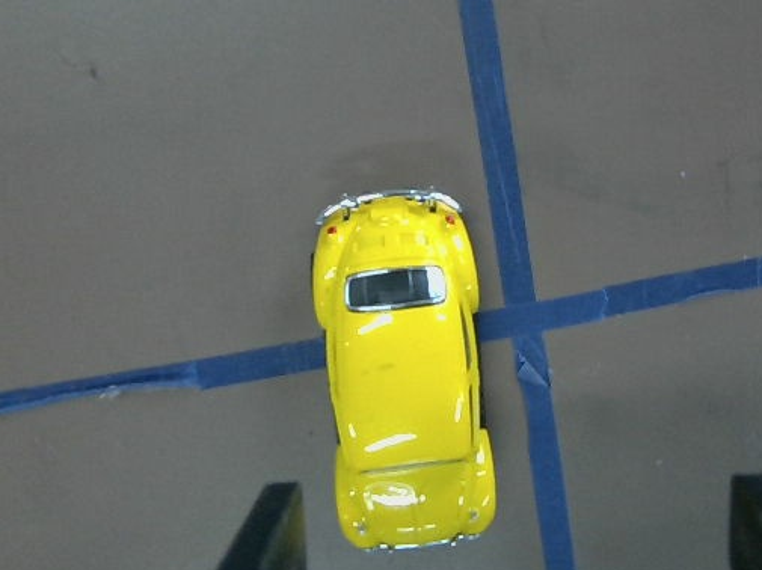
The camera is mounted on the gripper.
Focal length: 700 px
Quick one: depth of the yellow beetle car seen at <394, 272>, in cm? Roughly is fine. 19 centimeters
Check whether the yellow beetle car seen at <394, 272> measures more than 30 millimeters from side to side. Yep
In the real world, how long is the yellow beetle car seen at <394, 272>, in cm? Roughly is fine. 10 centimeters
